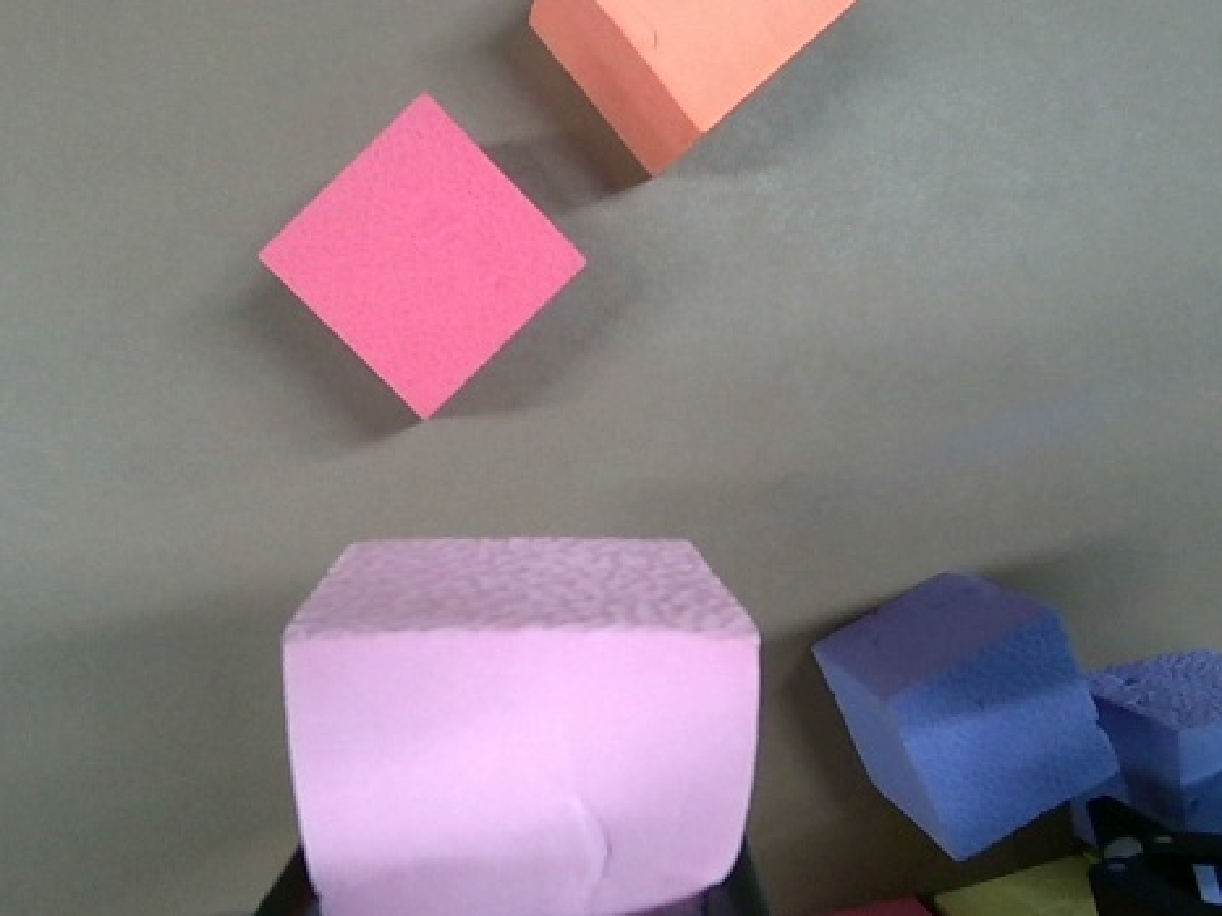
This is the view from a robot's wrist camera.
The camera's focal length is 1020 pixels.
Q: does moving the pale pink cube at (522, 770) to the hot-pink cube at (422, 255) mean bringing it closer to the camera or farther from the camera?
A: Farther.
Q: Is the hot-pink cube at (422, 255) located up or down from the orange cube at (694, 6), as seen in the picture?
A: Down.
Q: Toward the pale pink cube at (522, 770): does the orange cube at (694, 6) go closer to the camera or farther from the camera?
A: Closer.
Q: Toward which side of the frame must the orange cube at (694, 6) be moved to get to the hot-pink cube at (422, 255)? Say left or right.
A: Left.
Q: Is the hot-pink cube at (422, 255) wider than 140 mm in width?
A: No.
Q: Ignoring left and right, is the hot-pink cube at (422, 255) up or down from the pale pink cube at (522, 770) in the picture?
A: Up.
